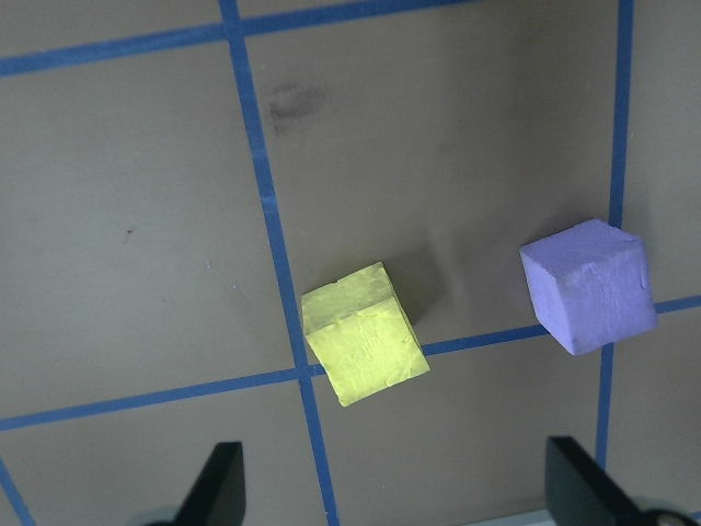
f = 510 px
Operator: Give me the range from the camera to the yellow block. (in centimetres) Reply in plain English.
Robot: The range from the camera to the yellow block is 31.1 centimeters.
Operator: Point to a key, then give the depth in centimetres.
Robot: There isn't a key in this view.
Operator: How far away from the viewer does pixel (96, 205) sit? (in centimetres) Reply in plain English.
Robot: Looking through the camera, pixel (96, 205) is about 32.2 centimeters away.
